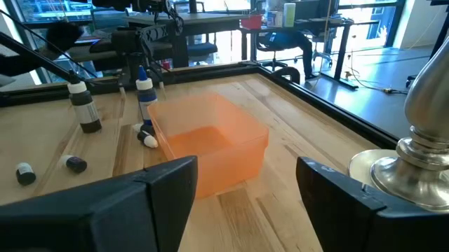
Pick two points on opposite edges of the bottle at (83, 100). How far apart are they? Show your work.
True size ≈ 3.2 cm
Endpoints: (73, 104), (91, 98)
Size in pixels = √((91 − 73)² + (104 − 98)²) = 19 px
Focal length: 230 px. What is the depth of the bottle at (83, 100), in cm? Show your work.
Depth = focal length × true size ÷ size in pixels = 230 × 3.2 ÷ 19 = 38.7 cm
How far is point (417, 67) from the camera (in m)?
3.37
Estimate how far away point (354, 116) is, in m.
0.42
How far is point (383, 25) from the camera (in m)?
3.89
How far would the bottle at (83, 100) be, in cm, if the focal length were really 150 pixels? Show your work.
Depth = focal length × true size ÷ size in pixels = 150 × 3.2 ÷ 19 = 25.3 cm
